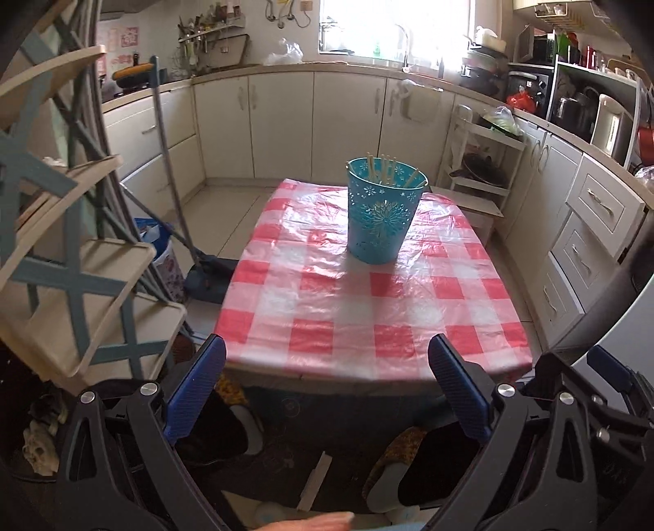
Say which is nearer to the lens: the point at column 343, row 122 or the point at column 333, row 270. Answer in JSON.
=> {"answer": "point at column 333, row 270"}
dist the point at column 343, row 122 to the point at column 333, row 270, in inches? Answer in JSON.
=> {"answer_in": 43.0}
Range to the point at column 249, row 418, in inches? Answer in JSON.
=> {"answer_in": 19.4}
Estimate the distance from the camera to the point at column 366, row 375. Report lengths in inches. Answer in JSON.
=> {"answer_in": 11.4}
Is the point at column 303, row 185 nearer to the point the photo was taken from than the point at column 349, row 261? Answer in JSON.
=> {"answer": false}
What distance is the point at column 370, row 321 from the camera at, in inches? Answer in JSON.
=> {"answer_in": 14.1}
